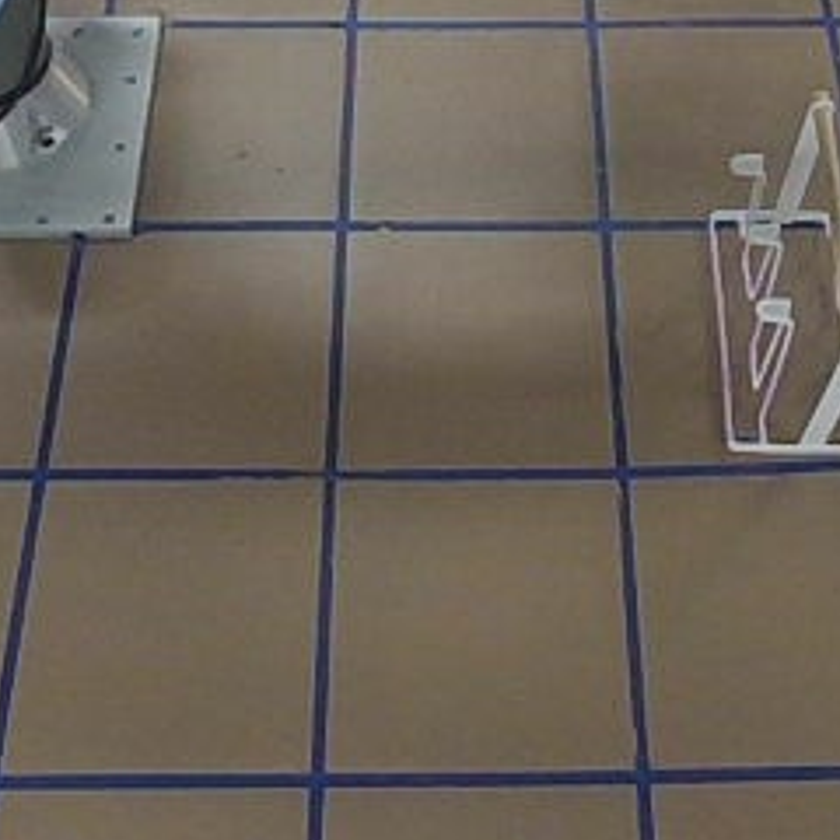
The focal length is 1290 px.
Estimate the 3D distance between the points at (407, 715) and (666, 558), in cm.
23.6
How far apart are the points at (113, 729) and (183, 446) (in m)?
0.230
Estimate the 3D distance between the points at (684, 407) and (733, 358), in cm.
6.4
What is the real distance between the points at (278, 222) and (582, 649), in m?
0.470
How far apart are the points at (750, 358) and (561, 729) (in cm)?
34.9
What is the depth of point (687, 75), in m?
1.267
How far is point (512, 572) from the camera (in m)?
1.023
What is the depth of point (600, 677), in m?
0.981
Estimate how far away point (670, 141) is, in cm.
122.5
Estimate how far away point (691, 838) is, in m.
0.925
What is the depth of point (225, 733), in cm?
96.3
